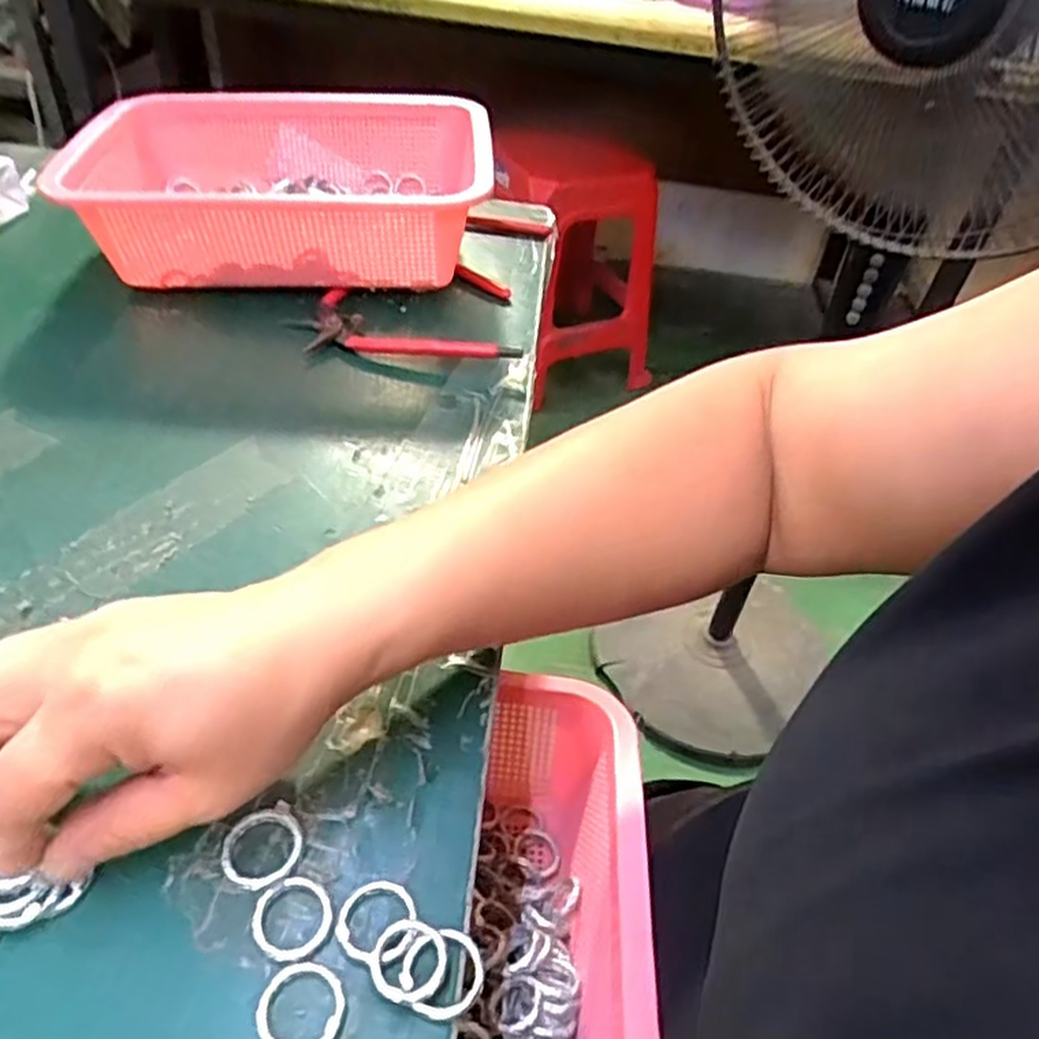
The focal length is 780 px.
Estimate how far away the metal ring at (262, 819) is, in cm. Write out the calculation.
Edges: (264, 809), (263, 889)
Real span ~ 2.7 cm
Span in pixels = sqrt((264 - 263)**2 + (889 - 809)**2) = 80 px
Distance = focal length * real span / span in pixels = 780 * 2.7 / 80 = 26.3 cm
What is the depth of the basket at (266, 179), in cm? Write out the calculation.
Edges: (37, 185), (492, 191)
Real span ~ 31.4 cm
Span in pixels = sqrt((492 - 37)**2 + (191 - 185)**2) = 455 px
Distance = focal length * real span / span in pixels = 780 * 31.4 / 455 = 53.8 cm
